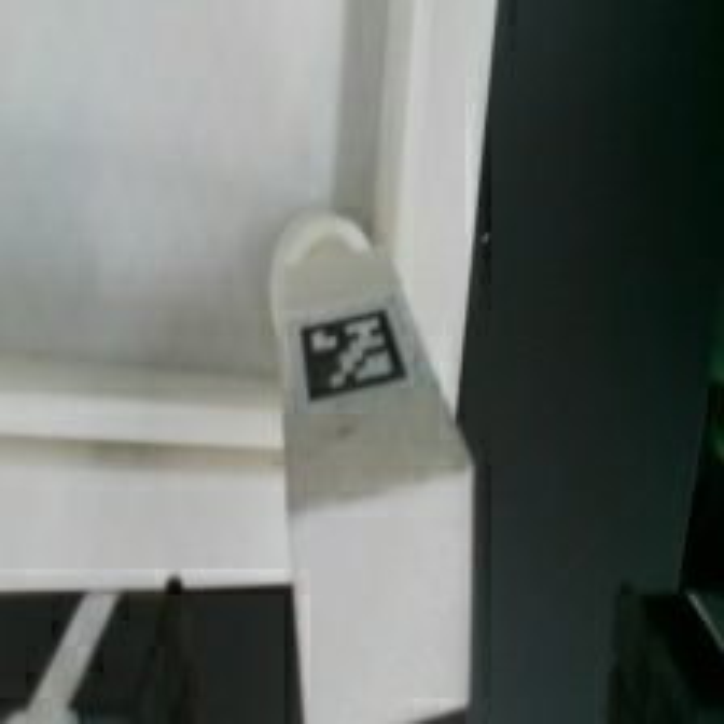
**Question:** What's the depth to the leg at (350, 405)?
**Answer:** 9.7 cm, roughly.

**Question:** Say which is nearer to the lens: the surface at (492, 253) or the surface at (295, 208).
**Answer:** The surface at (295, 208), I think.

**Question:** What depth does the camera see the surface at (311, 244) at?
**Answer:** Its depth is about 15.0 cm.

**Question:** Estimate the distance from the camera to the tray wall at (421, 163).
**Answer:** Estimated at 15.8 cm.

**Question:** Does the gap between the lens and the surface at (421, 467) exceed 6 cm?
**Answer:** yep

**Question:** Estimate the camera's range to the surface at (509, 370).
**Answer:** 21.1 cm, roughly.

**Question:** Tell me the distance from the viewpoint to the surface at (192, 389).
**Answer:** It's 15.5 cm away.

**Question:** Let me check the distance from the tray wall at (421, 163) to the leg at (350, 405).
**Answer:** Looks like 7.5 cm.

